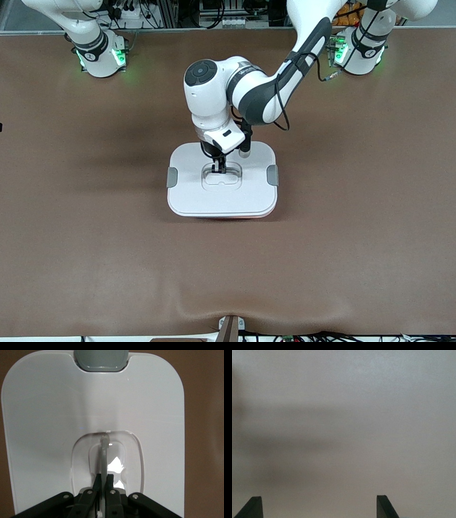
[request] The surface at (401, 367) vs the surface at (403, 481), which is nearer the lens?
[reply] The surface at (401, 367)
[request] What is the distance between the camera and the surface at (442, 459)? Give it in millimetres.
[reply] About 583 mm
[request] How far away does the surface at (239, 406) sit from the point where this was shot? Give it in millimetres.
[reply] About 552 mm
